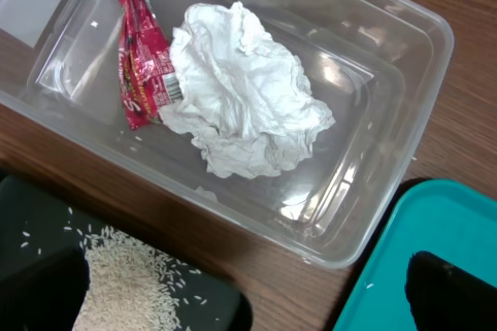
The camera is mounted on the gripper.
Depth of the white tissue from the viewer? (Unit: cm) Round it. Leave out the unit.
29
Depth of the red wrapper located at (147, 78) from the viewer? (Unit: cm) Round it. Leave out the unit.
30
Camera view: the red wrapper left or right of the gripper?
left
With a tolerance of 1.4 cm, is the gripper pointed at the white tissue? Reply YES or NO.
NO
